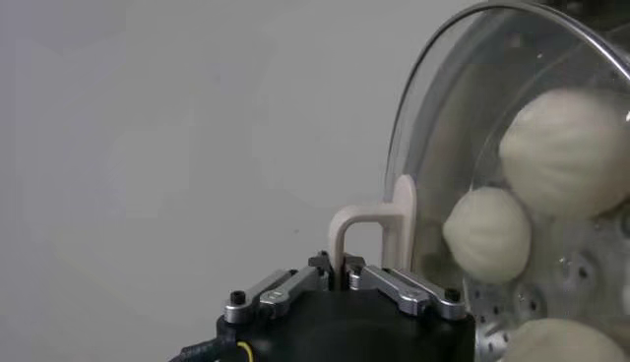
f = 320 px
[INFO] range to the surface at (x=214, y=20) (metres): 0.468
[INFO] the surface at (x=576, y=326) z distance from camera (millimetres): 180
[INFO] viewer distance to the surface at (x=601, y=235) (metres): 0.191
